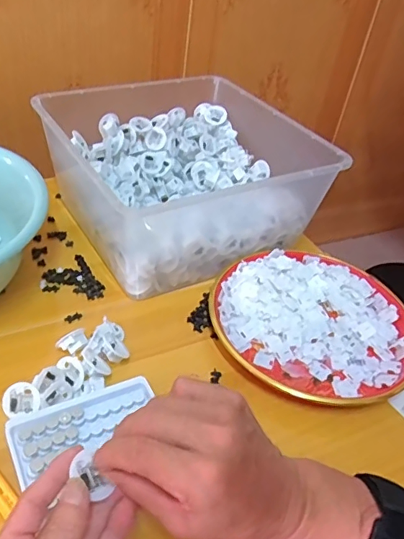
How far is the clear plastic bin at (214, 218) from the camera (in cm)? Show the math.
Opposite edges: (50, 158), (352, 158)
Actual span ≈ 39.8 cm
Apparent span = 352 - 50 = 302 px
Focal length ≈ 490 px
Distance from the camera = focal length * actual span / apparent span = 490 * 39.8 / 302 = 64.6 cm
